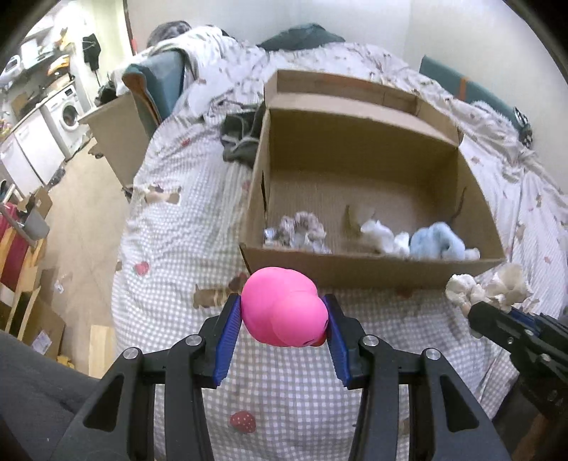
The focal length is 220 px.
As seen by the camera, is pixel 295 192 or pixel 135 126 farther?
pixel 135 126

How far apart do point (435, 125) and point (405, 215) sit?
18.7 cm

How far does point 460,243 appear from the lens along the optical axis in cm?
18.3

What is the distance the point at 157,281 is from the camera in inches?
9.20

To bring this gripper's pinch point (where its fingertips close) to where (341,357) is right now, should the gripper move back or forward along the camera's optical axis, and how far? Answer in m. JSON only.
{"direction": "back", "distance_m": 0.057}

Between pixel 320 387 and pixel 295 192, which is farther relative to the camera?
pixel 295 192

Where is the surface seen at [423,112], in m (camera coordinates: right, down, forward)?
(0.277, -0.252, 0.305)

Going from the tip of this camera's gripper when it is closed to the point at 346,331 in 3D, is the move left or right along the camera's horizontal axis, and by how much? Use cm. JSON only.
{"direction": "right", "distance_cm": 2.8}

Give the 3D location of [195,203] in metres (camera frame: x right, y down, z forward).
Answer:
(-0.126, -0.056, 0.301)

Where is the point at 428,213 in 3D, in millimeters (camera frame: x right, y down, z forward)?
(232, -44, 288)

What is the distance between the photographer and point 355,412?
0.475ft

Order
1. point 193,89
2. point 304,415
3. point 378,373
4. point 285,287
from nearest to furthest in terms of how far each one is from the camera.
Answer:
point 378,373, point 285,287, point 304,415, point 193,89

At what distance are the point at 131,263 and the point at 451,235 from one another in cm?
40.1

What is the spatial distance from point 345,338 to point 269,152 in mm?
242

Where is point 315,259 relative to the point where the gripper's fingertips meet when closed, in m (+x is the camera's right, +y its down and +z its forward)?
(0.025, -0.022, 0.027)

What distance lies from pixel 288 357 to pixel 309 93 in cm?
41.8

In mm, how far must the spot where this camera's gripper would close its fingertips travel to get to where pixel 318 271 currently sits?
60

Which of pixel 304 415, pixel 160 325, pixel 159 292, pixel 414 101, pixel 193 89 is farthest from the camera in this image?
pixel 193 89

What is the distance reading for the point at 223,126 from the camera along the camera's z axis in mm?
402

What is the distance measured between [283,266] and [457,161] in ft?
0.98

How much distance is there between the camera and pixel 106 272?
786 millimetres

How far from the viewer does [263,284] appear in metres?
0.11

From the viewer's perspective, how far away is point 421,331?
194 millimetres

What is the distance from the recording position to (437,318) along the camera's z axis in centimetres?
20.1

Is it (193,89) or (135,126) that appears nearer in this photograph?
(193,89)

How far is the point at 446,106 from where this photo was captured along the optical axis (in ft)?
1.99

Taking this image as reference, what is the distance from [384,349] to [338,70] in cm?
115.6
